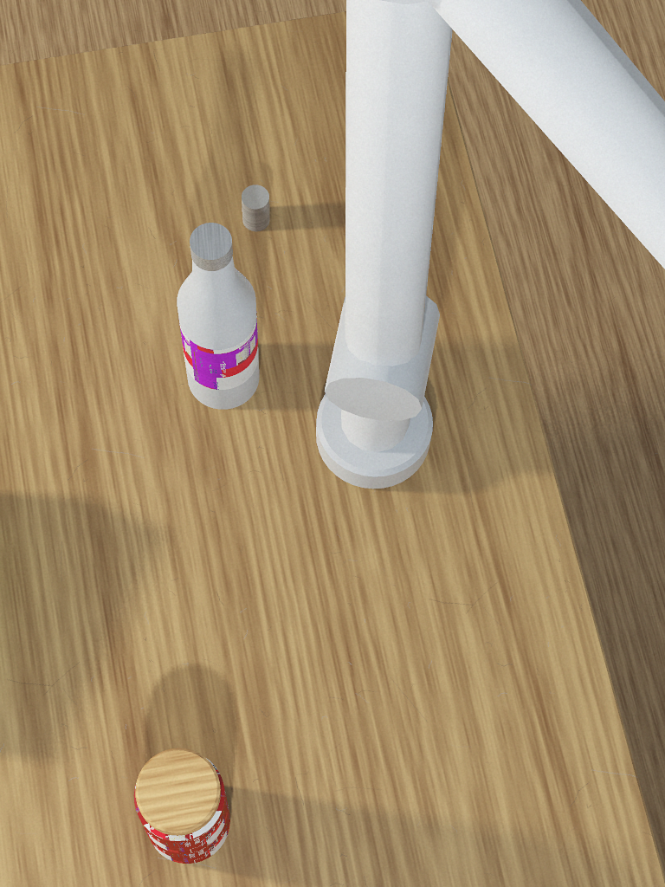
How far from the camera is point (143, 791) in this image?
1.142 metres

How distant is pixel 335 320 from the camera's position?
4.680ft

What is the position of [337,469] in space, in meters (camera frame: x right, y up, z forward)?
(0.004, -0.021, 1.354)

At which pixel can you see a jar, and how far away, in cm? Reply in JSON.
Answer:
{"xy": [183, 806], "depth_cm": 113.8}

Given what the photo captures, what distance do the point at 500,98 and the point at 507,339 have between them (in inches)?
49.17

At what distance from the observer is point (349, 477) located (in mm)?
1355

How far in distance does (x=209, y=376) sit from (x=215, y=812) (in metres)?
0.358

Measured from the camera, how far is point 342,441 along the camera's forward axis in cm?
134.7

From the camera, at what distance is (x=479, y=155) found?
2546mm

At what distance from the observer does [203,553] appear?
4.413 feet

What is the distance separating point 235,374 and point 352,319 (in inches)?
8.12

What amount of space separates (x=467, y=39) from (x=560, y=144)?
73 millimetres

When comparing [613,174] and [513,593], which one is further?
[513,593]

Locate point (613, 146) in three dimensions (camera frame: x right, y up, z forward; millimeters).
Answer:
(137, 145, 822)

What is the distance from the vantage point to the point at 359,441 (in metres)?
1.332

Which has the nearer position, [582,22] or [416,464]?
[582,22]

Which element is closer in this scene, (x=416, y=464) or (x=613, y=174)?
(x=613, y=174)

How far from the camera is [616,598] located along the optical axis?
2285 mm
